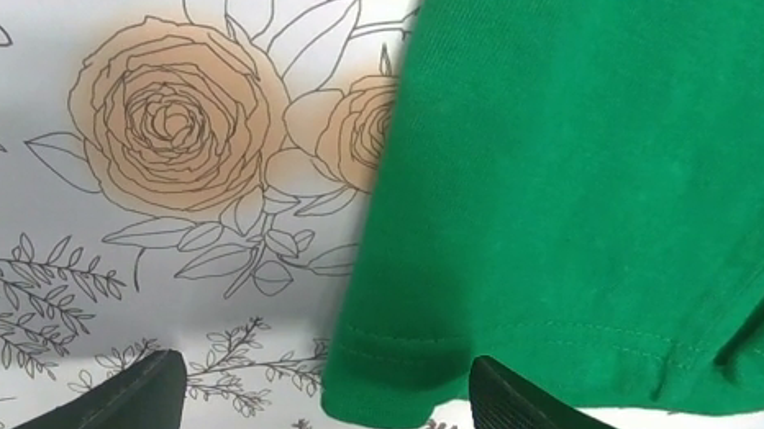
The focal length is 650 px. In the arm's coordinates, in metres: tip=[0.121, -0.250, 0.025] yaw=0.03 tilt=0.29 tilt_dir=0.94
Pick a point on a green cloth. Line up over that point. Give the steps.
Green cloth: at (618, 203)
Where the gripper would land: (311, 331)
Offset right in the image ≈ 0.069 m
Offset up in the image ≈ 0.033 m
Image right, in the arm's axes = (cos(yaw), sin(yaw)) = (cos(0.03), sin(0.03)) = (1.000, 0.030)
Image up, in the arm's axes = (-sin(yaw), cos(yaw)) = (-0.030, 1.000)
Move = offset right × image right + offset up × image up = 0.069 × (1.000, 0.030) + 0.033 × (-0.030, 1.000) = (0.068, 0.035) m
New position = tip + move = (0.121, -0.250) + (0.068, 0.035) = (0.189, -0.215) m
Length of the move = √(0.068² + 0.035²) = 0.076 m
Lined up to begin with (within 0.02 m)? 0.076 ≥ 0.02, so no
